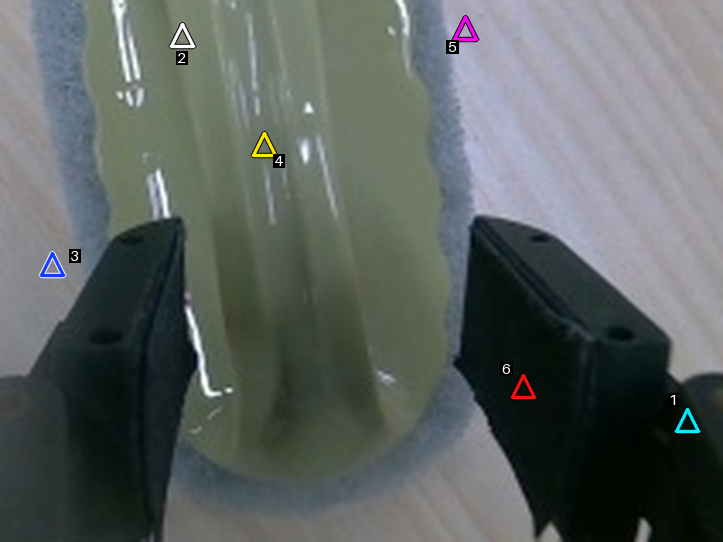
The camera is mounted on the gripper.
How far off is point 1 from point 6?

2 centimeters

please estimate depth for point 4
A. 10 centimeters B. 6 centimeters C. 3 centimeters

A. 10 centimeters

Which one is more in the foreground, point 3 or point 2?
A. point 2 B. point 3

A. point 2

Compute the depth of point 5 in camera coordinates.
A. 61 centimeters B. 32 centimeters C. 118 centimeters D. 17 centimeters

D. 17 centimeters

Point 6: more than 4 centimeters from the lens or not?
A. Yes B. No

A. Yes

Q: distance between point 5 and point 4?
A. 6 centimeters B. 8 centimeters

B. 8 centimeters

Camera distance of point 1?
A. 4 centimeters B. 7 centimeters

B. 7 centimeters

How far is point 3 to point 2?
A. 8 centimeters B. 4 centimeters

A. 8 centimeters

